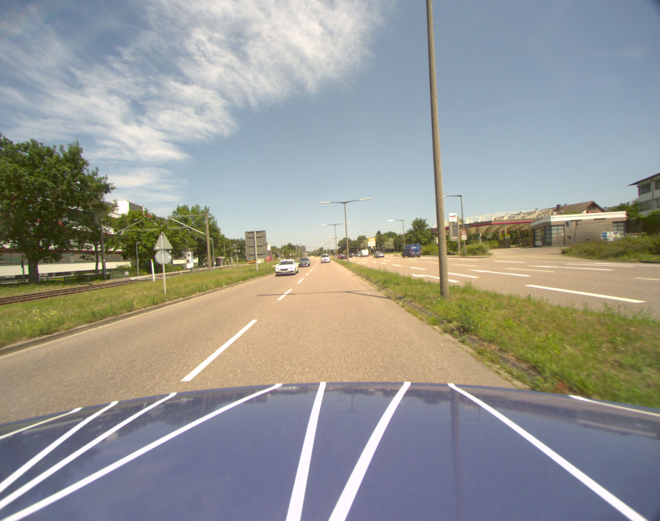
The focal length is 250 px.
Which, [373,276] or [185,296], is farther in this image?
[373,276]

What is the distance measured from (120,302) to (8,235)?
2334 centimetres

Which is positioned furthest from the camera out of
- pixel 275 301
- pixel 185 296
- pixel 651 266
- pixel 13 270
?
pixel 13 270

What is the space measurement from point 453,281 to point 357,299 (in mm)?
6000

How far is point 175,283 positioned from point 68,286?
594 inches

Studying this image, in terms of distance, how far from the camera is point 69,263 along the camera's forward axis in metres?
36.2

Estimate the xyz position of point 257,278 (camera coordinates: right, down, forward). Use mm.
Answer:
(-6109, 1502, 20714)

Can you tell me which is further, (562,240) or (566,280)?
(562,240)

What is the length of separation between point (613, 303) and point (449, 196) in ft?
104

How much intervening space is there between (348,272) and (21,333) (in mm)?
19012

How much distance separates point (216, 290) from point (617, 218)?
174 feet

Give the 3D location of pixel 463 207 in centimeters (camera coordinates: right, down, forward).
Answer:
(1855, -738, 3508)

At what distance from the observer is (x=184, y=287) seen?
12.8m

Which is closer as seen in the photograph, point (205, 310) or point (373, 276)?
point (205, 310)

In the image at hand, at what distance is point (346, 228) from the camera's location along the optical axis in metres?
34.7

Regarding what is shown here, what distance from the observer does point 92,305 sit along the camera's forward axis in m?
9.00

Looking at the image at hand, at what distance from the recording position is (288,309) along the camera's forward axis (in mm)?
8004

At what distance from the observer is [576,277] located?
11.3m

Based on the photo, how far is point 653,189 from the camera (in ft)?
183

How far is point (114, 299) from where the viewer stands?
34.4 ft

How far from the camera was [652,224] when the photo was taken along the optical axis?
38.5m

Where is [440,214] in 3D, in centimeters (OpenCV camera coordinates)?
(293, -122, 666)

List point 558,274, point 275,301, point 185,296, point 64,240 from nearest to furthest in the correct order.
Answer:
1. point 275,301
2. point 185,296
3. point 558,274
4. point 64,240
